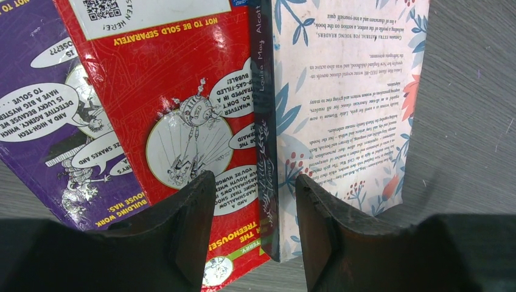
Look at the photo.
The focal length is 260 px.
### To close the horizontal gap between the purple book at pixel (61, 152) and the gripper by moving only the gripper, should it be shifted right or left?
Left

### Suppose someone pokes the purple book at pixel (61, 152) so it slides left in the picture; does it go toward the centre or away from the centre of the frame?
Away from the centre

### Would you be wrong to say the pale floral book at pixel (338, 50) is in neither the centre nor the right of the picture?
Yes

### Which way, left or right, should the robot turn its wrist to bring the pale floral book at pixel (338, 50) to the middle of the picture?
Right

